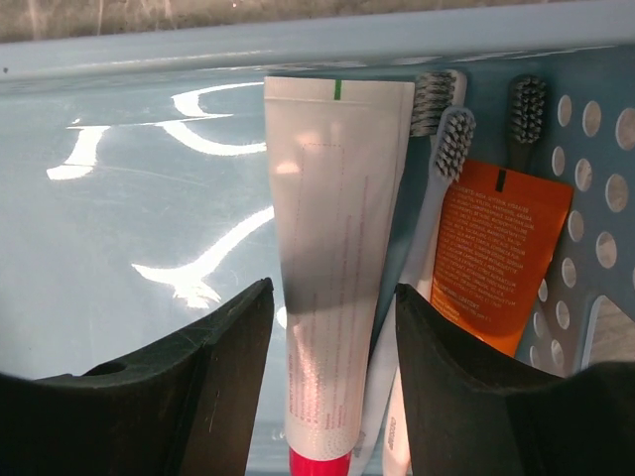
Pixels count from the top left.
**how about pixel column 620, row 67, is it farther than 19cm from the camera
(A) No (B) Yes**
A

